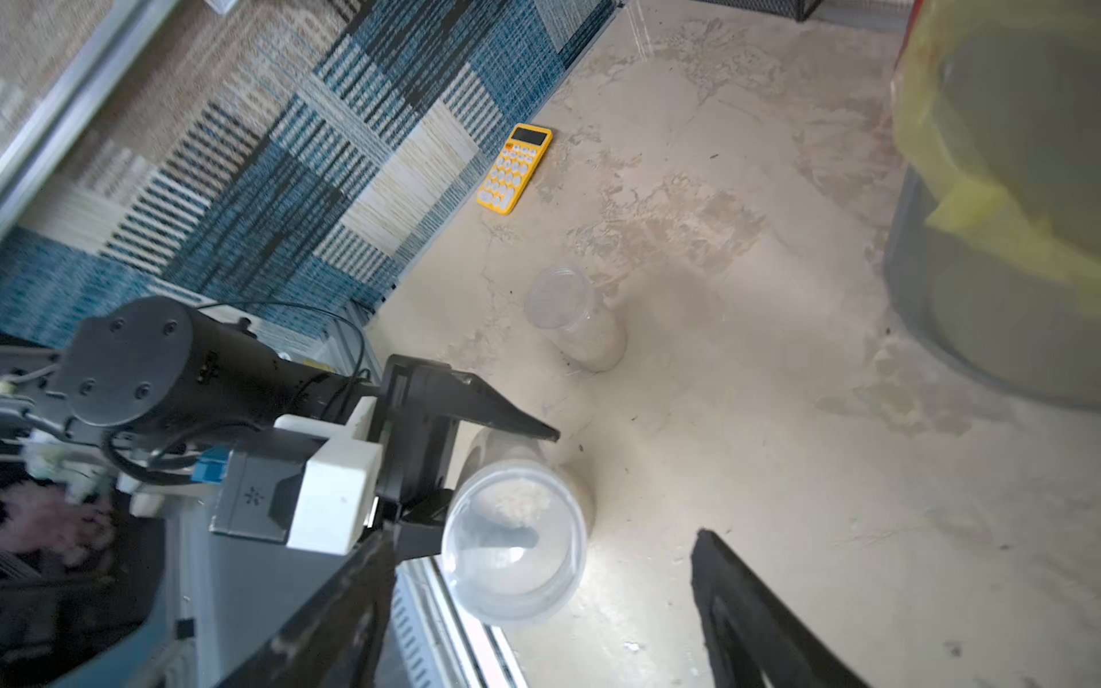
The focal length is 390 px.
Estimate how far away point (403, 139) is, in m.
0.636
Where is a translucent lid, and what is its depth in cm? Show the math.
Location: (514, 531)
Endpoints: (442, 542), (586, 542)
Size in the image = 586 − 442 = 144 px
Physical size ≈ 5.3 cm
Depth = focal length × physical size / size in the image = 390 × 5.3 / 144 = 14.4 cm
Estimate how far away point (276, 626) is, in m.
0.557
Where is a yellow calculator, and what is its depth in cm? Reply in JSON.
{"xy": [529, 139], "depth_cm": 61.1}
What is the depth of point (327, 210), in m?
0.633
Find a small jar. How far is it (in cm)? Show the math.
Location: (567, 311)
Endpoints: (555, 343), (599, 295)
Size in the image = √((599 − 555)² + (343 − 295)²) = 65 px
Physical size ≈ 5.8 cm
Depth = focal length × physical size / size in the image = 390 × 5.8 / 65 = 34.8 cm
